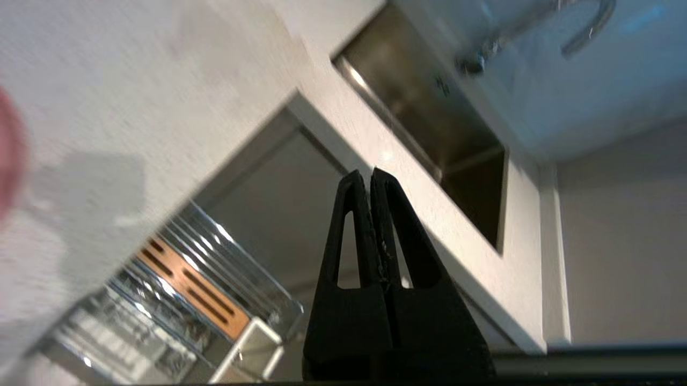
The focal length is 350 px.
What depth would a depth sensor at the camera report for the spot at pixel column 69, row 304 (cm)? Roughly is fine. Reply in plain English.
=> I'd say 25 cm.
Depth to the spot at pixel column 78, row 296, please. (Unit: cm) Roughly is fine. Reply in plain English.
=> That's 25 cm.
